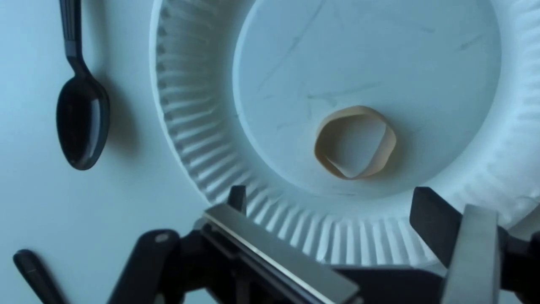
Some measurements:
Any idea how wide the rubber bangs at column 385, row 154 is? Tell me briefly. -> Roughly 4.4 centimeters.
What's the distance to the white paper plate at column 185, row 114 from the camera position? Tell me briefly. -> 18.3 centimeters or so.
